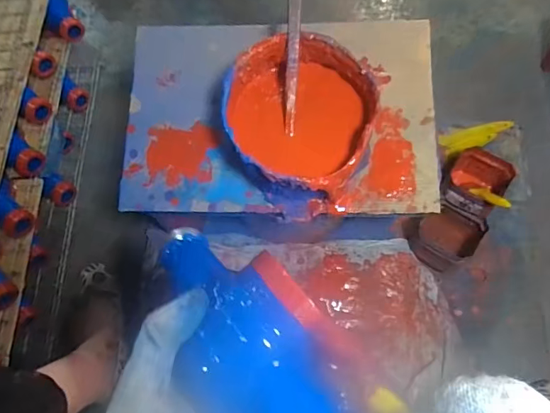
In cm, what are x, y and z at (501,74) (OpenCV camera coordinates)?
(43.6, -25.3, 85.5)

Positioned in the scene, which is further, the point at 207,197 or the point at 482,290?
the point at 482,290

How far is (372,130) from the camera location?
0.540 meters

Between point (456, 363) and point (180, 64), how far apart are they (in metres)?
0.563

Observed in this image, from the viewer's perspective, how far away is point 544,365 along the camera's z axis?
0.657m

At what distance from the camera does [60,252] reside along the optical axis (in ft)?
2.555

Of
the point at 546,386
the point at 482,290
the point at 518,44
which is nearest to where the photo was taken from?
the point at 546,386

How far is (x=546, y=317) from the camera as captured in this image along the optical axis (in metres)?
0.684

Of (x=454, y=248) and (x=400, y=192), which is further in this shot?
(x=454, y=248)

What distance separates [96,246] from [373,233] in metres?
0.466

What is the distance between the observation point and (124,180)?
544 millimetres

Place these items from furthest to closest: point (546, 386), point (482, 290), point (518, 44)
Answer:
1. point (518, 44)
2. point (482, 290)
3. point (546, 386)

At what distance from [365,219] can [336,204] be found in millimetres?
238

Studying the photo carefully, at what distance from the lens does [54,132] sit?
0.761m

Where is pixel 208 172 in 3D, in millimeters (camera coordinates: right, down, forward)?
(-79, -40, 549)

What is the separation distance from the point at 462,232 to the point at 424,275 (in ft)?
0.325

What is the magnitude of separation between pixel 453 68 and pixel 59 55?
0.724 meters

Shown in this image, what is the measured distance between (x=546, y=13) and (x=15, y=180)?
1.025 m

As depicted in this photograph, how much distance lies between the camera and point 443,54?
2.869ft

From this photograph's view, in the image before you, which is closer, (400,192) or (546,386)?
(400,192)

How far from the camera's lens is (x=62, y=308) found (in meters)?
0.738

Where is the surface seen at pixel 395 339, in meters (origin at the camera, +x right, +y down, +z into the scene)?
(0.181, 0.199, 0.671)

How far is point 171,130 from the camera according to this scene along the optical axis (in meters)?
0.562
